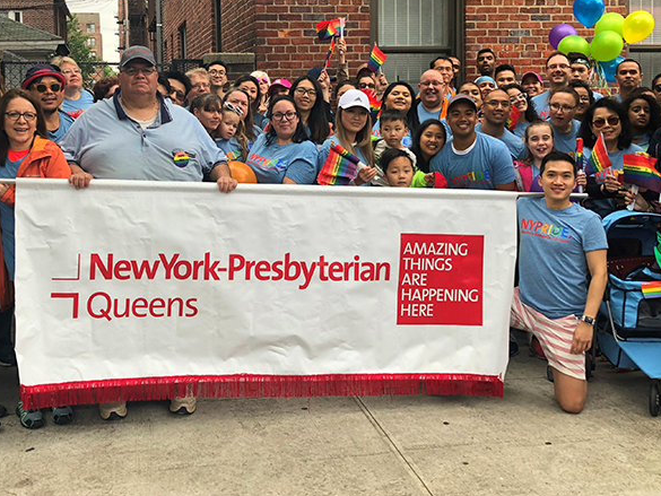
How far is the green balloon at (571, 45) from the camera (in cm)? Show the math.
Endpoints: (557, 46), (589, 48)
Physical span ≈ 33.4 cm
Span in the image = √((589 - 557)² + (48 - 46)²) = 32 px
Focal length ≈ 800 px
Depth = focal length · physical span / span in the image = 800 · 33.4 / 32 = 835.0 cm
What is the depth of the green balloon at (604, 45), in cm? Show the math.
Endpoints: (589, 45), (623, 45)
Physical span ≈ 32.0 cm
Span in the image = 623 - 589 = 34 px
Depth = focal length · physical span / span in the image = 800 · 32.0 / 34 = 752.9 cm
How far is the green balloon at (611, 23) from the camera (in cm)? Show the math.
Endpoints: (594, 25), (623, 25)
Physical span ≈ 29.0 cm
Span in the image = 623 - 594 = 29 px
Depth = focal length · physical span / span in the image = 800 · 29.0 / 29 = 800.0 cm
